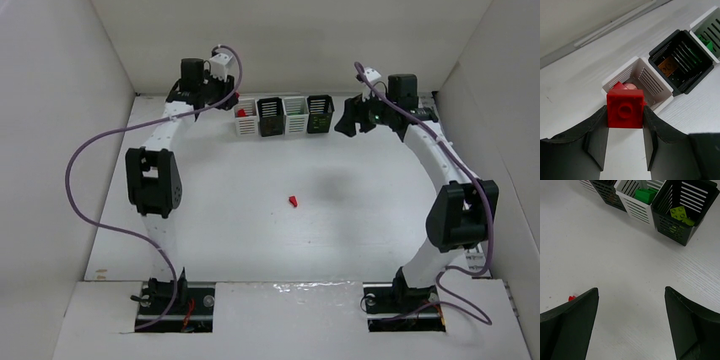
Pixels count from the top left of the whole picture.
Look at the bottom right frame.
### how far is the green brick located at (x=645, y=195) from the surface at (x=674, y=286) in real life
Give it in metres.
I'd say 0.200 meters.

### Which has more distance from the camera: the surface at (x=677, y=311) or the surface at (x=674, y=286)?
The surface at (x=674, y=286) is further.

### Estimate the true distance between the surface at (x=693, y=207) and the surface at (x=547, y=255). Give it in metres.
Best guess: 0.396 meters.

### I want to know how far the green brick located at (x=645, y=195) is from the camera. Give it in metres.
Roughly 0.293 meters from the viewpoint.

### Compute the depth difference, the surface at (x=547, y=255) minus the surface at (x=623, y=198). Give it in metres.
Close to 0.146 meters.

